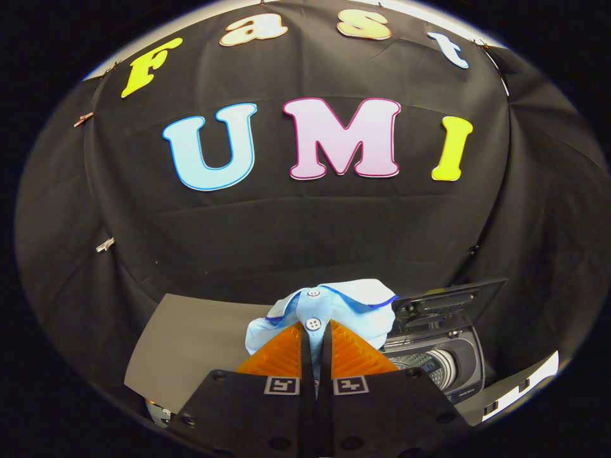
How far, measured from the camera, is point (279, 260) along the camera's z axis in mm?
885

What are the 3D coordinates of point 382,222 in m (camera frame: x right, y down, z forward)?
(0.310, -0.033, 0.801)

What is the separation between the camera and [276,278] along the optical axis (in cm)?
94.2

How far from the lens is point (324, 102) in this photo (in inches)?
20.98

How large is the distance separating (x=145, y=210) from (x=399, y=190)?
102.9cm

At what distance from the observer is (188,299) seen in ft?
1.207

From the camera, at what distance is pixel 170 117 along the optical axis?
500 millimetres

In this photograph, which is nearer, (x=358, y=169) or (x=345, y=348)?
(x=345, y=348)

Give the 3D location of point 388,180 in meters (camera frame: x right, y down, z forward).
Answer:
(0.298, -0.204, 0.699)

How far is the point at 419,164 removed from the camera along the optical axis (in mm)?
655

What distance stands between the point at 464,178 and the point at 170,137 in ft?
3.771

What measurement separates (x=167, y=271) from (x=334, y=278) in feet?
2.830

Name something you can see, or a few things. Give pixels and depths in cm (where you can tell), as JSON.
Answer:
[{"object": "small dark top-loading washing machine", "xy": [442, 366], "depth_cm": 39.8}, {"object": "grey mat", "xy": [193, 343]}]

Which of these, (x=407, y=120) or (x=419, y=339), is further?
(x=407, y=120)

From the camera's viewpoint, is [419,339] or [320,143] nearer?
[419,339]

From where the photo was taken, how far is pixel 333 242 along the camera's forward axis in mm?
850

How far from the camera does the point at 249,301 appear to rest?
3.390 ft

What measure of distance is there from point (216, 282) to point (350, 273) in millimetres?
659
